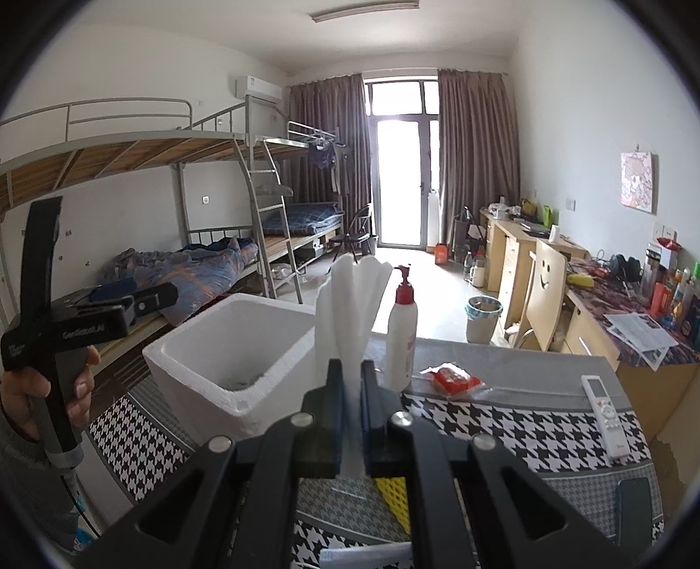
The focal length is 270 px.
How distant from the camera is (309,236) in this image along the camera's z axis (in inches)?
120.17

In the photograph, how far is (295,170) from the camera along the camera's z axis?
379.8 cm

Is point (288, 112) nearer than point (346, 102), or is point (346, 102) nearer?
point (346, 102)

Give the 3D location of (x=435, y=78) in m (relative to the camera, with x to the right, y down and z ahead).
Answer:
(1.187, -3.076, 2.668)

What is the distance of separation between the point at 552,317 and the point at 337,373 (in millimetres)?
1096

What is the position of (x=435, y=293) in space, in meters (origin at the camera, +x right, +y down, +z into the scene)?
(0.813, -0.046, 2.515)

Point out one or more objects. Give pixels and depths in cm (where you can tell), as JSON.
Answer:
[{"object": "white remote", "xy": [606, 413]}, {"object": "foam box", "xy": [227, 345], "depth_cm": 34.3}, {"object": "folded white soft sheet", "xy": [350, 298], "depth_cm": 13.1}, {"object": "red packet", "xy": [455, 379], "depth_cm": 38.0}, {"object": "table", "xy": [503, 420], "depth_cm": 31.8}]

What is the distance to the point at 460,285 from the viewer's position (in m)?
2.672

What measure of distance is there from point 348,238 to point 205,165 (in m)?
1.876

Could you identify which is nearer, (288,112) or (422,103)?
(422,103)

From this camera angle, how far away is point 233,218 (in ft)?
9.739

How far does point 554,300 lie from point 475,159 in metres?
2.916

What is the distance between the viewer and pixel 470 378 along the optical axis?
0.372 m

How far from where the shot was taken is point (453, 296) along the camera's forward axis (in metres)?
2.452

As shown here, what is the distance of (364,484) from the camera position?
10.15 inches

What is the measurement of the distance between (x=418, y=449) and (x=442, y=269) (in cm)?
325.4

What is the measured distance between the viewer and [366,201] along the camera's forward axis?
3634mm

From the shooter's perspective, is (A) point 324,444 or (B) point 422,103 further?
(B) point 422,103
